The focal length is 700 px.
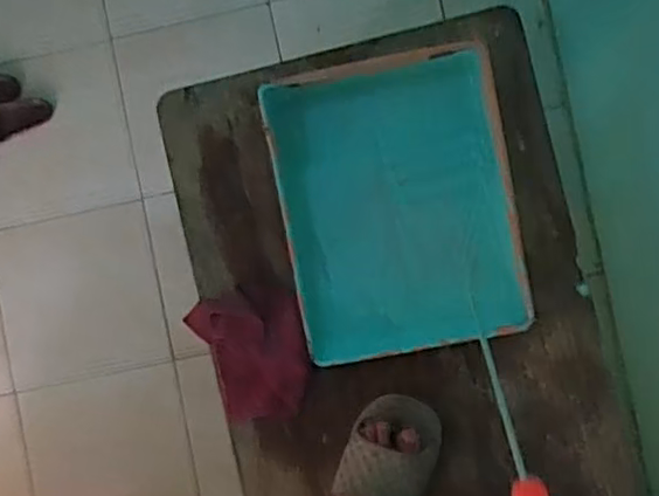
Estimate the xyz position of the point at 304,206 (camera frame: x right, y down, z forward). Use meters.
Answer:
(-0.032, -0.053, 0.891)

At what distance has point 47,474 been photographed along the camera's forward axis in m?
1.744

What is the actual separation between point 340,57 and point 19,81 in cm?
122.3

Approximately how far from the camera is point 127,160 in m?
1.832

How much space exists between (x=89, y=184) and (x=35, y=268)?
256 mm

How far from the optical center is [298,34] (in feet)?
6.011

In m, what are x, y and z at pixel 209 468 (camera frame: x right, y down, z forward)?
(-0.292, 0.538, 1.719)

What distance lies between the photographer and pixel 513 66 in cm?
92.9

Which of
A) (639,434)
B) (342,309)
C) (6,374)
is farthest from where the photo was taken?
(6,374)

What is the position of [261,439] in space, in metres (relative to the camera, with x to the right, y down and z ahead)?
(-0.088, 0.247, 0.911)

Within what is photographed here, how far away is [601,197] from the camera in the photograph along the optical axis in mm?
1590

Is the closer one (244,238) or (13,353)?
(244,238)

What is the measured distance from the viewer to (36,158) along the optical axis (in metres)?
1.824

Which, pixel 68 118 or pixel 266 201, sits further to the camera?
pixel 68 118

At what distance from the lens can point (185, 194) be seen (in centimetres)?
94.7

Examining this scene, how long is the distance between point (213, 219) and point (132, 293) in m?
0.928

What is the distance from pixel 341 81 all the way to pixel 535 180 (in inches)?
11.06

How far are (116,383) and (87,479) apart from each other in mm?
244

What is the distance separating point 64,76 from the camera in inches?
72.85

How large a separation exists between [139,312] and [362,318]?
1032 mm

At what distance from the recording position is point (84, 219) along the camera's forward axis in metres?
1.821

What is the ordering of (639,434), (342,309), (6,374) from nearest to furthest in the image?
1. (342,309)
2. (639,434)
3. (6,374)

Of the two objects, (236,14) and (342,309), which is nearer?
(342,309)
